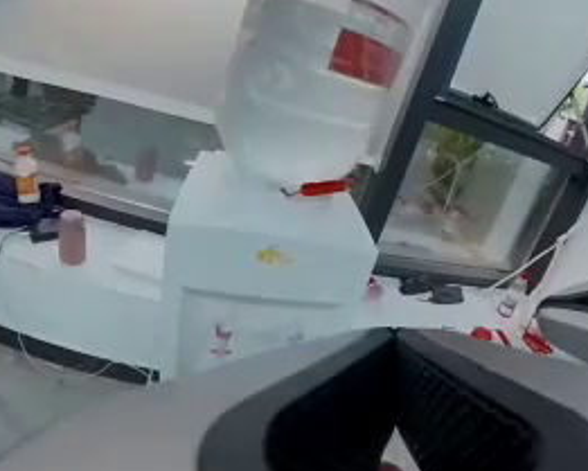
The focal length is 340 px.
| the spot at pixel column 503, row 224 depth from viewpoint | 1.363m |
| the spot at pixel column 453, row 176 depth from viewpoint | 1.225m |
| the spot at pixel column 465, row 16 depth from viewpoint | 0.774m |
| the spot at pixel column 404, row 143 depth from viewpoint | 0.986m |
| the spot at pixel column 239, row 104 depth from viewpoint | 0.437m |
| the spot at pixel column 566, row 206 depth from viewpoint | 1.193m |
